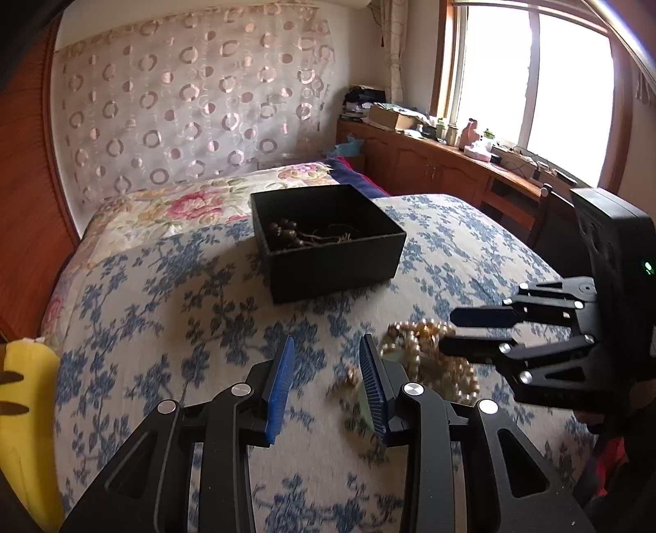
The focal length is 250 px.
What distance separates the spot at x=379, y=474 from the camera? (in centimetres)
Approximately 11.9 cm.
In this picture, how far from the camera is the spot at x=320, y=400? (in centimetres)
Roughly 15.7 cm from the viewpoint.
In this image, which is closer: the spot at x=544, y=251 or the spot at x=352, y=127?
That's the spot at x=544, y=251.
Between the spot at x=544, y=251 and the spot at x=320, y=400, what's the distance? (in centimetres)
Estimated: 89.1 cm.
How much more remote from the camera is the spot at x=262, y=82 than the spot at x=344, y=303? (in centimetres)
Something like 123.6 cm.
